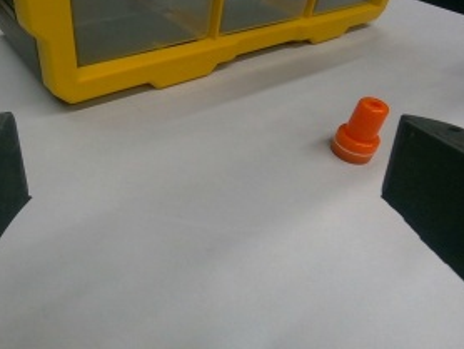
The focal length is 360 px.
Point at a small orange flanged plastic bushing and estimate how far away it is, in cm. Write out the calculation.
Position in the image: (354, 142)
Endpoints: (346, 161), (376, 99)
Size in pixels = √((376 − 346)² + (161 − 99)²) = 69 px
Actual size ≈ 4.0 cm
Distance = focal length × actual size ÷ size in pixels = 360 × 4.0 ÷ 69 = 20.9 cm
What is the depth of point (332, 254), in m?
0.17
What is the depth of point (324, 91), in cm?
29.8
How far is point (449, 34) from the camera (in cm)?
43.6
